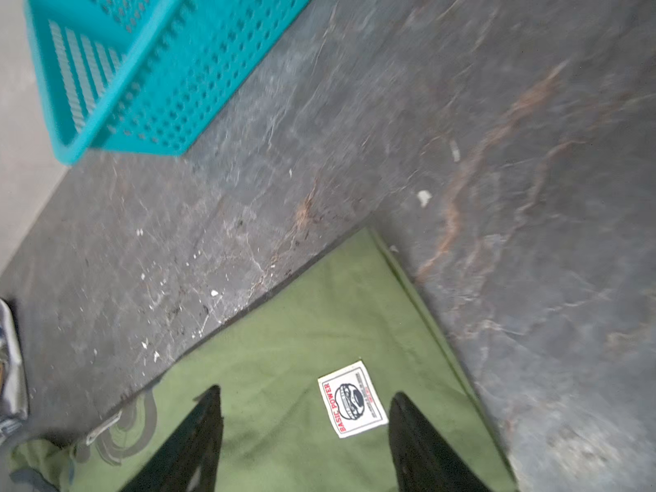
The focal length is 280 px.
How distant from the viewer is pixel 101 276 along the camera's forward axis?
0.356 meters

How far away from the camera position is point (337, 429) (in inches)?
8.06

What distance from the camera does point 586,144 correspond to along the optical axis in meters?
0.163

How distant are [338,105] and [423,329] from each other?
0.568ft

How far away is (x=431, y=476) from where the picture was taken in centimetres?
6.4

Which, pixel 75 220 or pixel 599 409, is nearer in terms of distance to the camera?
pixel 599 409

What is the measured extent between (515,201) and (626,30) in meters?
0.096

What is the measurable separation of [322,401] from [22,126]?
55.1 centimetres

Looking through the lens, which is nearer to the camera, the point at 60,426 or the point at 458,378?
the point at 458,378

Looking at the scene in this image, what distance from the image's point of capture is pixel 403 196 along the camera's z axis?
0.657 feet

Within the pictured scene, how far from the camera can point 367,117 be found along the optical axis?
8.51 inches

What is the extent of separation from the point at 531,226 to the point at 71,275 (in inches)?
21.91

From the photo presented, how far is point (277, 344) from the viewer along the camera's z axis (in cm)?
23.1

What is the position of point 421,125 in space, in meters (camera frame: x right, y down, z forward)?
(0.065, -0.079, 0.199)

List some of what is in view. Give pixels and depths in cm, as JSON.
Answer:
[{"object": "white label", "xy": [352, 399], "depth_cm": 20.2}]

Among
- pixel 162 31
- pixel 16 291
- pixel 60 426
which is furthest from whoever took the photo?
pixel 16 291

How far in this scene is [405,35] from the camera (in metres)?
0.209

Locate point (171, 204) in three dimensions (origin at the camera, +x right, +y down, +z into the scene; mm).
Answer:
(-181, -45, 305)
